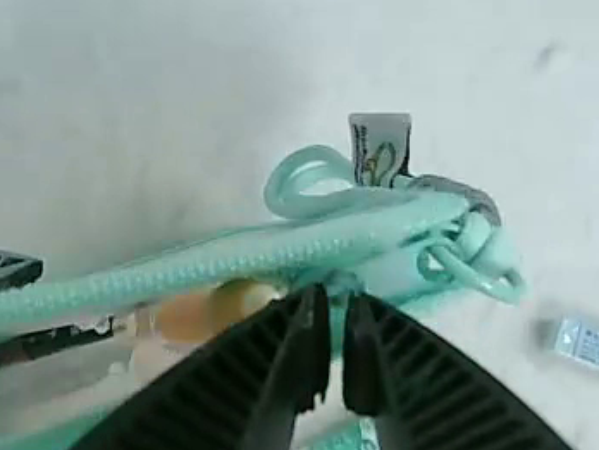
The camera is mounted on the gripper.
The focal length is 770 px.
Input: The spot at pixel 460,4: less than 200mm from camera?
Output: no
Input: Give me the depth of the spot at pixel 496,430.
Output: 98mm
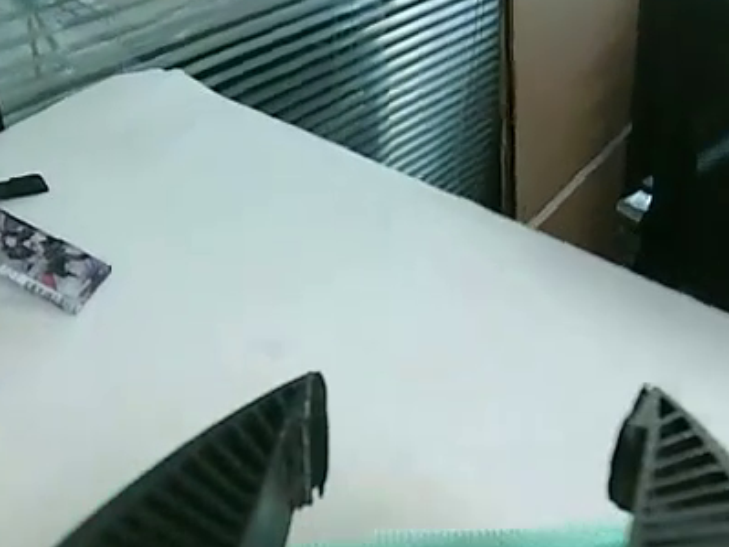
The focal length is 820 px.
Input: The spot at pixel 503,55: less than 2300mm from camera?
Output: yes
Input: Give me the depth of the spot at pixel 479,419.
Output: 459mm
